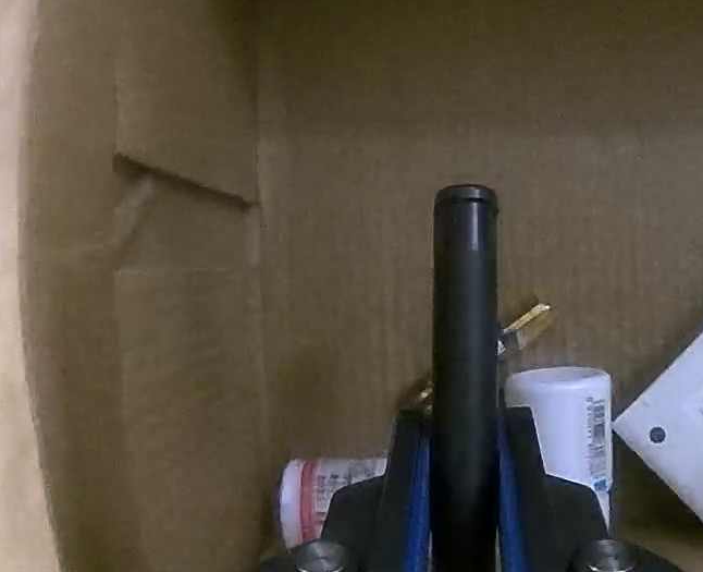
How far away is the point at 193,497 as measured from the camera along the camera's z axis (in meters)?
0.129

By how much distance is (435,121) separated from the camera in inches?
6.90

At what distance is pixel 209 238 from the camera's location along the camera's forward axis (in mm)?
151

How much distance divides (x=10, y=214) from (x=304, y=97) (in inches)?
4.84

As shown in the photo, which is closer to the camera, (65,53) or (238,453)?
(65,53)

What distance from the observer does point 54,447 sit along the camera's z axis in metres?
0.086

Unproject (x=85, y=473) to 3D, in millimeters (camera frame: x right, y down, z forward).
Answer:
(-40, 28, 92)

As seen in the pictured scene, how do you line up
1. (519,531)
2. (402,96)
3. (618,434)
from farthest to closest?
(402,96) > (618,434) > (519,531)

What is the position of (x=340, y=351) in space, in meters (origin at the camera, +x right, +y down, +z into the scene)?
(-0.003, 0.017, 0.179)

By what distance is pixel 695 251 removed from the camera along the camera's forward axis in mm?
163

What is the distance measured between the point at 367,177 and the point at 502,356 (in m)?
0.060

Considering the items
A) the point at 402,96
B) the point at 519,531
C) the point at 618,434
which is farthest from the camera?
the point at 402,96

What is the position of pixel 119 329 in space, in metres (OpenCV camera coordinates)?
(-0.039, 0.007, 0.107)

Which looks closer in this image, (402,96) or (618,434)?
(618,434)

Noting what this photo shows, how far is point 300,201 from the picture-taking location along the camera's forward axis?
0.595 ft

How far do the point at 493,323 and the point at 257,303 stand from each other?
8.5cm

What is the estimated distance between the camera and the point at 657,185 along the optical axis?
0.542 feet

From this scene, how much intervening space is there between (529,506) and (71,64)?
0.307ft

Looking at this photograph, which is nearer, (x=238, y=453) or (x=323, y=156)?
(x=238, y=453)

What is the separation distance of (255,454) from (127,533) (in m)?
0.069

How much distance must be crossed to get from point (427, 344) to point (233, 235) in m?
0.057

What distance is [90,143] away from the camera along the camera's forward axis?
0.098 metres

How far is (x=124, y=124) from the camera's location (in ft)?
0.357
